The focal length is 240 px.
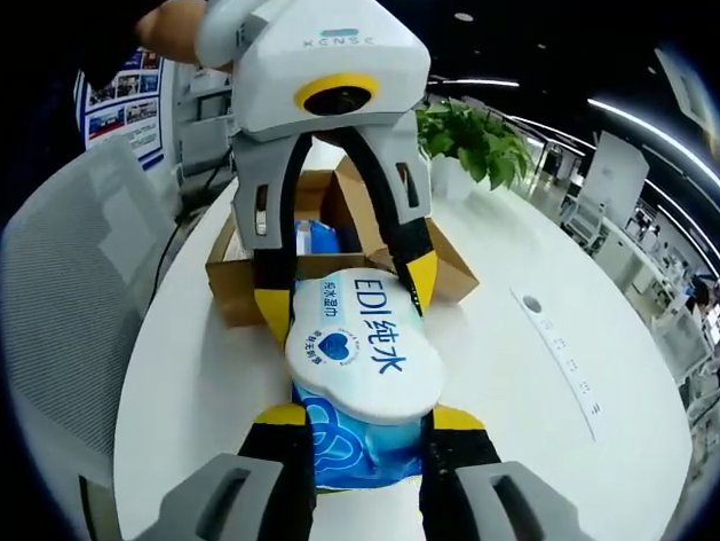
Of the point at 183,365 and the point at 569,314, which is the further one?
the point at 569,314

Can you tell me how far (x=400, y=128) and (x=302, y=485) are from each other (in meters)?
0.158

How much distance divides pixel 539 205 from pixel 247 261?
5.309 m

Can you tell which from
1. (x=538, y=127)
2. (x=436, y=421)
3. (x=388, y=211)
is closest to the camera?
(x=436, y=421)

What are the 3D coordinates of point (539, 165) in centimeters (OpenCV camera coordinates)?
(455.2, -285.8, 454.5)

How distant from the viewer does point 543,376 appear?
0.224 m

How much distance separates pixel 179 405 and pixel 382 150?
27.3 cm

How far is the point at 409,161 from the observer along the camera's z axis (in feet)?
0.392

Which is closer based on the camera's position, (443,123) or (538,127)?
(443,123)

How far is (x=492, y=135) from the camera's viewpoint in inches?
18.27

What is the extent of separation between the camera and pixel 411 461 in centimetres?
7.8

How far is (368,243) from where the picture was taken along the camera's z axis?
0.247 m

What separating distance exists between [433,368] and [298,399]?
6.1 centimetres

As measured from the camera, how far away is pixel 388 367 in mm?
95

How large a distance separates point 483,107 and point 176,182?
6.853m

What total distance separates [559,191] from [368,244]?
6459 millimetres

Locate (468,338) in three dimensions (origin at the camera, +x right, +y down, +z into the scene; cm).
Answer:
(13.4, 8.3, 26.9)

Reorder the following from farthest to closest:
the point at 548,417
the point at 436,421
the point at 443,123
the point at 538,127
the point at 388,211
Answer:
the point at 538,127
the point at 443,123
the point at 548,417
the point at 388,211
the point at 436,421

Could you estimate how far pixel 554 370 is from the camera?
0.230 meters

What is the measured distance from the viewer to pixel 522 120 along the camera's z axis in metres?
4.314

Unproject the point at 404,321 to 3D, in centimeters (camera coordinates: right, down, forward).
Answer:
(2.3, 2.6, 12.0)

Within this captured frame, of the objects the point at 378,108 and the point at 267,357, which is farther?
the point at 267,357

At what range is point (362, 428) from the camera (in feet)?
0.264
